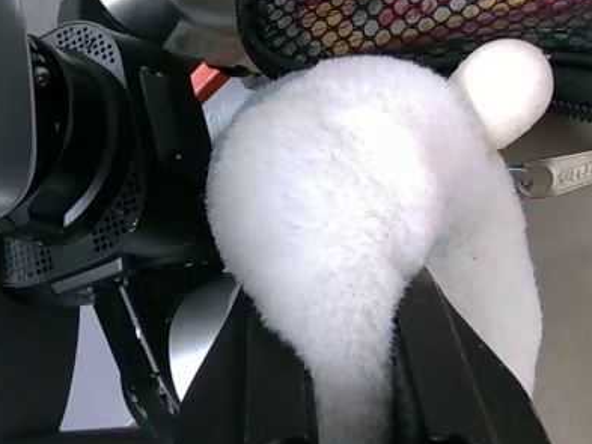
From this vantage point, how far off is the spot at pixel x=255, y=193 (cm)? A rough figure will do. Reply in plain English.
I'd estimate 7 centimetres.

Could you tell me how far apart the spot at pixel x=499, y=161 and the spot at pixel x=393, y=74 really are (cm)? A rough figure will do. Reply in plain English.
Best guess: 3 centimetres.

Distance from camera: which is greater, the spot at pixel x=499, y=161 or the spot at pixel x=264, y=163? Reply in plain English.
Farther: the spot at pixel x=499, y=161

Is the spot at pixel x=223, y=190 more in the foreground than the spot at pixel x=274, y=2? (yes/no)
yes

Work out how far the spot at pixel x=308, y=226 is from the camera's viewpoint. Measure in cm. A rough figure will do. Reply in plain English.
About 7 centimetres.

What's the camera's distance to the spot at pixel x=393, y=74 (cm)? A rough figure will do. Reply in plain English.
The camera is 8 centimetres from the spot at pixel x=393, y=74.

